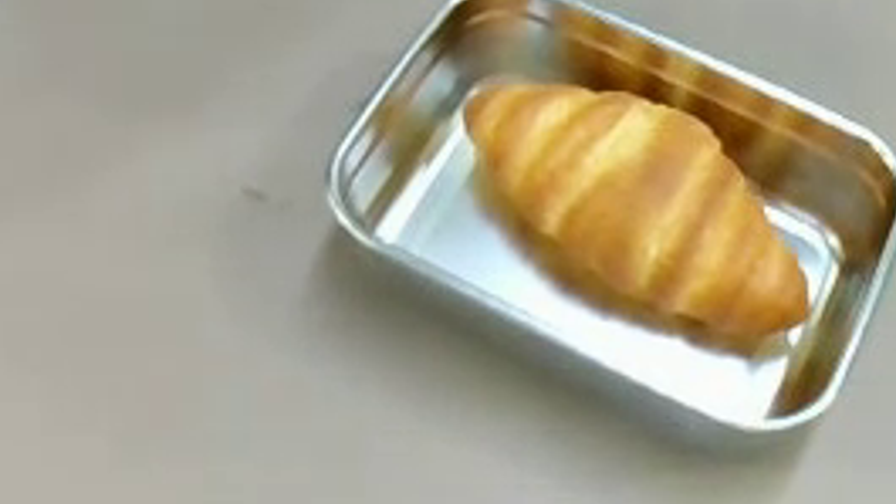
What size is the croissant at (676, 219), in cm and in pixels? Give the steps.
True size ≈ 14.0 cm
Edge pixels: (466, 126), (803, 276)
Apparent size = √((803 - 466)² + (276 - 126)²) = 369 px
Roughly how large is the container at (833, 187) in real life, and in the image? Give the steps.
True size ≈ 19.9 cm
Edge pixels: (382, 84), (863, 324)
Apparent size = √((863 - 382)² + (324 - 84)²) = 538 px
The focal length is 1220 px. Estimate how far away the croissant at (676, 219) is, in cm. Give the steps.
Depth = focal length × true size / apparent size = 1220 × 14.0 / 369 = 46.3 cm
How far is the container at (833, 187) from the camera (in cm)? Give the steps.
Depth = focal length × true size / apparent size = 1220 × 19.9 / 538 = 45.1 cm
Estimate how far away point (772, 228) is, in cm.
48.1
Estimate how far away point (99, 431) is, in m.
0.41
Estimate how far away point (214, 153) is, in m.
0.47
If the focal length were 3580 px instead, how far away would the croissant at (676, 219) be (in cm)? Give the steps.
Depth = focal length × true size / apparent size = 3580 × 14.0 / 369 = 135.8 cm
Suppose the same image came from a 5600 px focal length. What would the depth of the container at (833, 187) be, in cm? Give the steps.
Depth = focal length × true size / apparent size = 5600 × 19.9 / 538 = 207.1 cm
